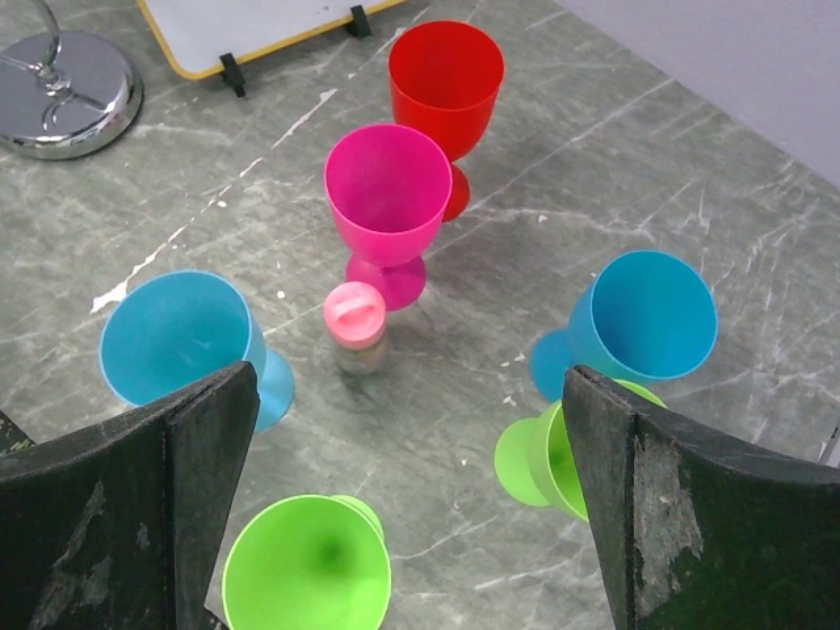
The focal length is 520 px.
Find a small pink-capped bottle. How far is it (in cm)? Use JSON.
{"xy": [355, 307], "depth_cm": 33.7}
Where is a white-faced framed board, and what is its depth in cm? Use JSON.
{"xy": [197, 32], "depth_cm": 50.2}
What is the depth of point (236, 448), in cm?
13.2
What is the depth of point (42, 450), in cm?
8.2
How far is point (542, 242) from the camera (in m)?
0.513
